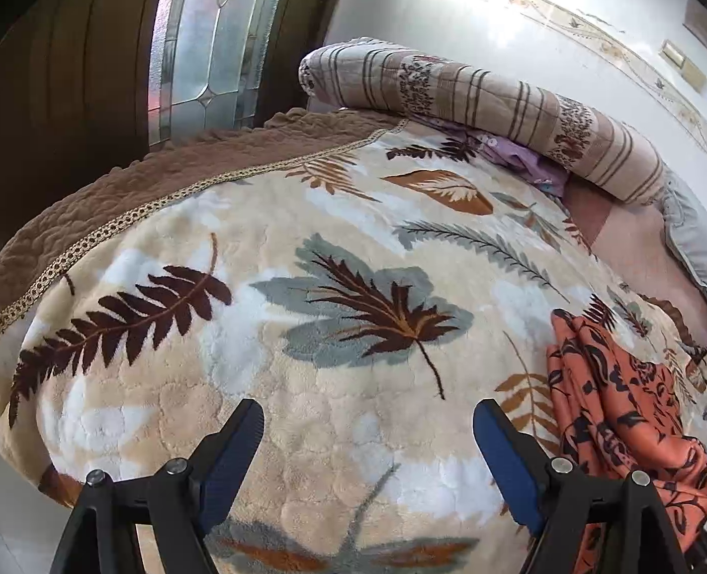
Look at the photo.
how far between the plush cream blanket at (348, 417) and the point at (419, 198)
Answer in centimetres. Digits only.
29.8
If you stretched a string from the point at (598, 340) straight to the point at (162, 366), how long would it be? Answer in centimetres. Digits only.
31.8
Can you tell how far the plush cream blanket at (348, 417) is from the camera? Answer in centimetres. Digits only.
15.7
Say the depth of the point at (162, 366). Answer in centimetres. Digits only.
14.5
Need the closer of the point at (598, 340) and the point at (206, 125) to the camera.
point at (598, 340)
